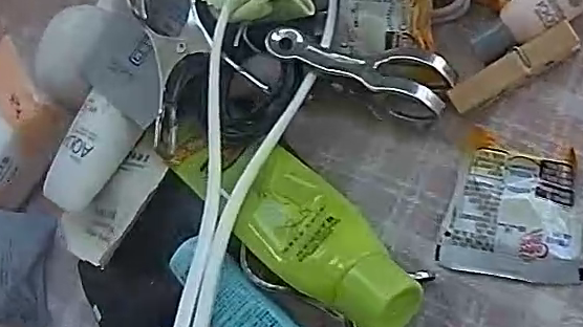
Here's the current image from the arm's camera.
Question: If you stood beside the camera facing the same way as the lens, which side is the snack packet at <512, 210> on, left or right?
Answer: right

Question: Nudging the snack packet at <512, 210> so it sits nearer the image's vertical centre line means moving it which way, left or right?
Answer: left

